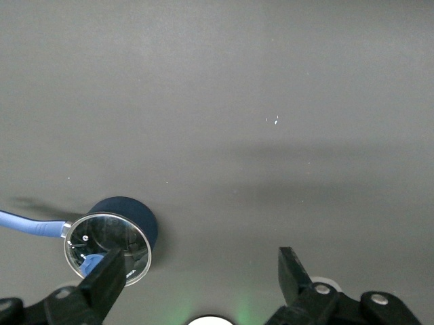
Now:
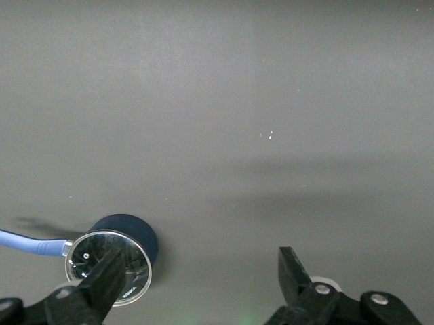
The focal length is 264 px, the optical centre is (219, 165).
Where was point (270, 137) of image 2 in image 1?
[275, 122]
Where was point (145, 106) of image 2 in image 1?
[146, 86]
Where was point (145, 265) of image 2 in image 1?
[144, 249]
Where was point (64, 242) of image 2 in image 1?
[63, 223]
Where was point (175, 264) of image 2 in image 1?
[174, 247]
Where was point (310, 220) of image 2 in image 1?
[312, 207]
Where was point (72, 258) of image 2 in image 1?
[71, 239]
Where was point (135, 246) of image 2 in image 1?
[135, 229]
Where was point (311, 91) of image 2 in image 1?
[320, 75]
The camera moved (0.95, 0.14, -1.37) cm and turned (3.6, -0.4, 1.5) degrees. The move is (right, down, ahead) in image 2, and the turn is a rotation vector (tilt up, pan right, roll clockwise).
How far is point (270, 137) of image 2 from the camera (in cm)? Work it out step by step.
Match in image 1: (275, 122)
Lens distortion: small
With the camera's turn undone = (275, 122) rotated by (-3.6, 0.4, -1.5) degrees = (276, 137)
Disparity in x = 276 - 270 = 6 px, too small to triangulate
Depth ≈ 52.9 cm
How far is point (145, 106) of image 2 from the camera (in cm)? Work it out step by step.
Match in image 1: (146, 86)
Lens distortion: small
With the camera's turn undone = (146, 86) rotated by (-3.6, 0.4, -1.5) degrees = (147, 106)
Disparity in x = 147 - 145 = 2 px, too small to triangulate
Depth ≈ 51.6 cm
